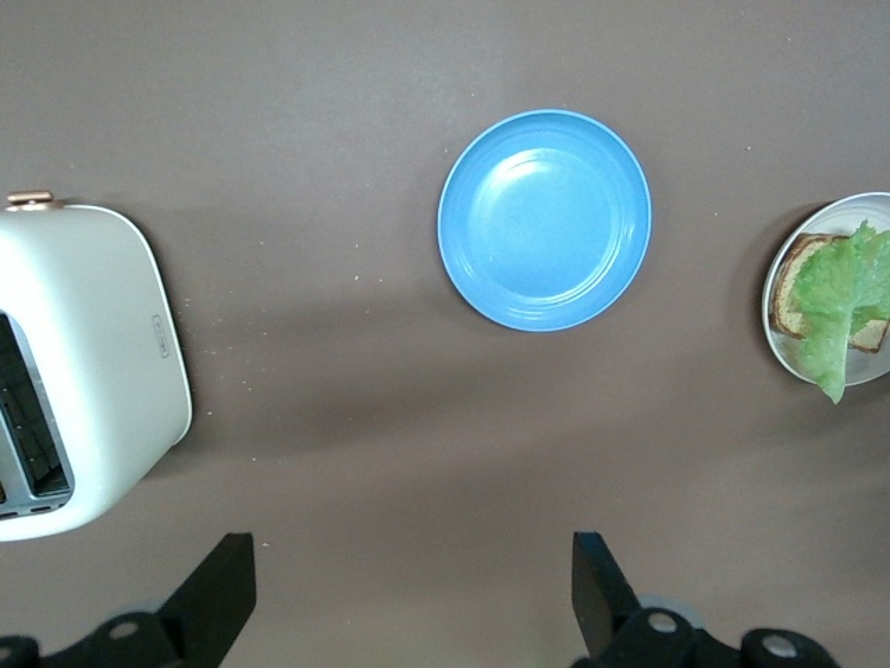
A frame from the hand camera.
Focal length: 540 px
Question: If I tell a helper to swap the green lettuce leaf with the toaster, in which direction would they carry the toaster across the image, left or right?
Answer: right

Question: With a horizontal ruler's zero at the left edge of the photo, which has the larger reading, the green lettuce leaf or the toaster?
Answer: the green lettuce leaf

